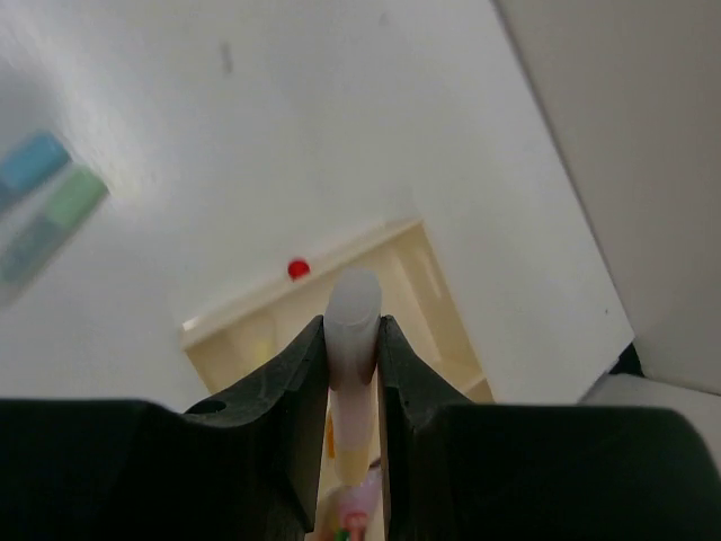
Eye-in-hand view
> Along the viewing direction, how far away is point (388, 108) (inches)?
18.0 in
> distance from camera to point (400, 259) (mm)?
458 mm
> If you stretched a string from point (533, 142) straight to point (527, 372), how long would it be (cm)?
28.3 cm
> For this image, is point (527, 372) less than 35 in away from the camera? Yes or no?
yes
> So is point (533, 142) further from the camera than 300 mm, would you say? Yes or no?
yes
